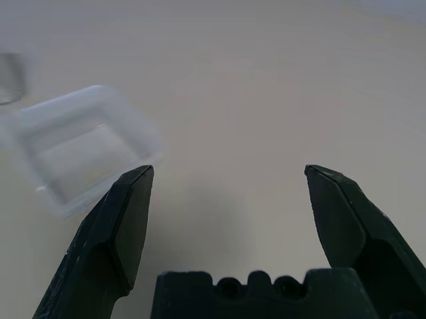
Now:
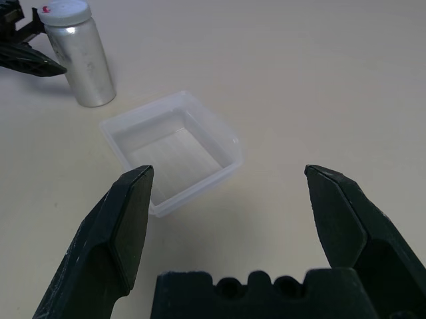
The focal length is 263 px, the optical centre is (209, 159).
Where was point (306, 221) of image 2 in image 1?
[223, 206]
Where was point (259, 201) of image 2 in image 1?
[178, 190]
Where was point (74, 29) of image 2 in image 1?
out of view
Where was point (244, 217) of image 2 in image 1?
[162, 208]
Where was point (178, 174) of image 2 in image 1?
[94, 170]
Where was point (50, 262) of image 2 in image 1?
out of view
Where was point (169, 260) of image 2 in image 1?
hidden
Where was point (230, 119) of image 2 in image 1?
[151, 113]
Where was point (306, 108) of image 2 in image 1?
[226, 102]
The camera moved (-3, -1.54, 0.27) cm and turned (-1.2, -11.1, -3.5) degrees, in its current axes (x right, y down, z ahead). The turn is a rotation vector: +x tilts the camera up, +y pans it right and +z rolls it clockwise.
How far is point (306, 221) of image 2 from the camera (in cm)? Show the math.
Same point in image 1: (223, 206)
Lens distortion: small
Without the rotation = (223, 206) rotated by (1.2, 11.1, 3.5) degrees = (272, 204)
Disparity in x = 272 − 306 = -34 px
Pixels from centre = 272 − 209 = 63 px
Depth = (focal length × move right − pixels from centre × move ahead) / disparity = (263 × (-3) − 63 × 0.27) / (-34) = (-789 − 17.01) / (-34) = -806.01 / (-34) = 23.7 cm
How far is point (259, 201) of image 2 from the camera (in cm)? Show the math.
Same point in image 1: (178, 190)
Lens distortion: small
Without the rotation = (178, 190) rotated by (1.2, 11.1, 3.5) degrees = (227, 184)
Disparity in x = 227 − 259 = -32 px
Pixels from centre = 227 − 209 = 18 px
Depth = (focal length × move right − pixels from centre × move ahead) / disparity = (263 × (-3) − 18 × 0.27) / (-32) = (-789 − 4.86) / (-32) = -793.86 / (-32) = 24.8 cm
